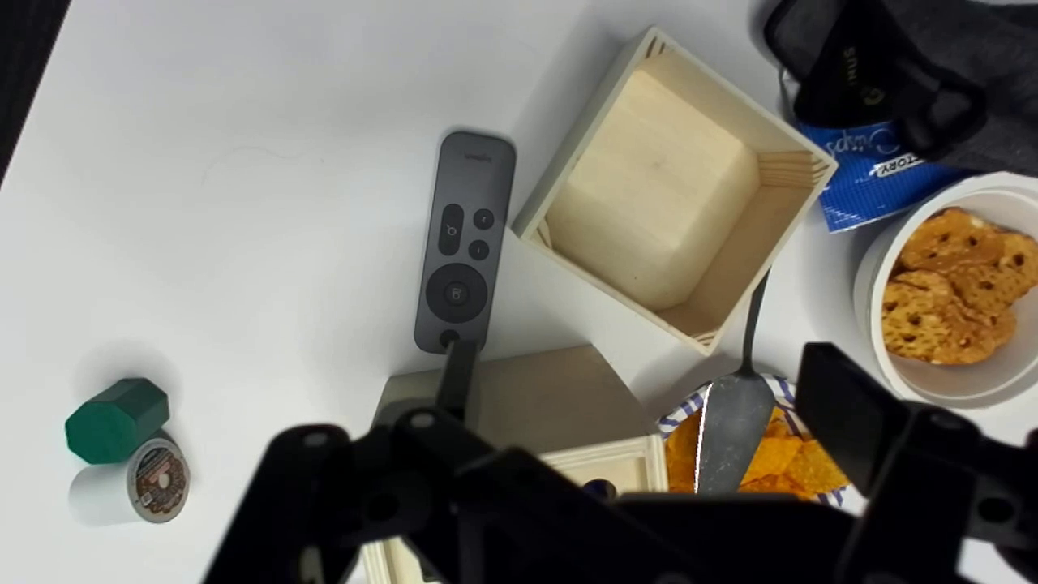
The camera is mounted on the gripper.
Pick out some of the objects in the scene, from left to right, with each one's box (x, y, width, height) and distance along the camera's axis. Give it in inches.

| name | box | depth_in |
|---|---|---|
| green hexagonal object | [65, 378, 104, 86] | 13.2 |
| square wooden box | [362, 346, 305, 238] | 12.0 |
| gray remote control | [414, 131, 102, 223] | 14.4 |
| square wooden box | [513, 28, 323, 326] | 15.2 |
| orange chip | [664, 412, 36, 80] | 15.6 |
| black spatula | [695, 273, 79, 222] | 15.0 |
| orange chip | [741, 436, 62, 47] | 15.9 |
| blue snack bag | [798, 122, 174, 111] | 14.5 |
| white bowl | [853, 173, 185, 236] | 14.5 |
| brown cookie | [881, 272, 132, 92] | 15.3 |
| brown cookie | [899, 208, 106, 65] | 15.1 |

